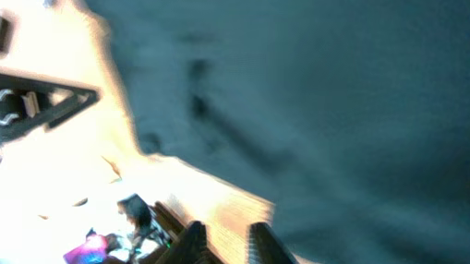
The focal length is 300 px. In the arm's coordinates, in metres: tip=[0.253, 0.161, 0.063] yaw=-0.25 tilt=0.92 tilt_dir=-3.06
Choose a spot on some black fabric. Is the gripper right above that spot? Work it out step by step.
Black fabric: at (324, 81)
Where the gripper would land: (359, 139)
Offset right in the image ≈ -0.024 m
Offset up in the image ≈ 0.020 m
Image right, in the arm's axes = (cos(yaw), sin(yaw)) = (cos(-0.25), sin(-0.25)) = (0.969, -0.247)
Image up, in the arm's axes = (-sin(yaw), cos(yaw)) = (0.247, 0.969)
Move = offset right × image right + offset up × image up = -0.024 × (0.969, -0.247) + 0.020 × (0.247, 0.969) = (-0.018, 0.025) m
Goal = tip + move = (0.253, 0.161) + (-0.018, 0.025) = (0.235, 0.186) m
Distance to move = √((-0.018)² + 0.025²) = 0.031 m
Lined up (within 0.02 m)? 0.031 ≥ 0.02, so no
